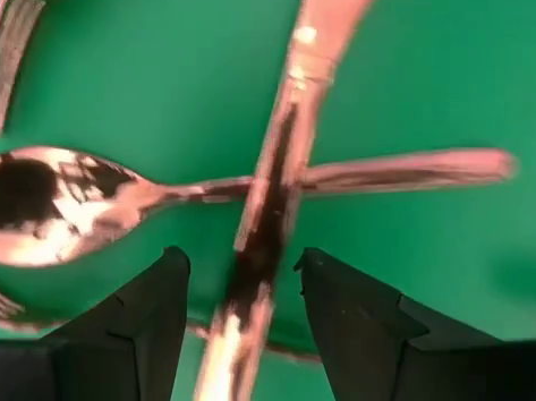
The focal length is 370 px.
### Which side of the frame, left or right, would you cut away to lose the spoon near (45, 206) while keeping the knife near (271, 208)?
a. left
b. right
a. left

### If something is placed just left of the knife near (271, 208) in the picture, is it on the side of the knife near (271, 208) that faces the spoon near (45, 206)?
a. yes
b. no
a. yes

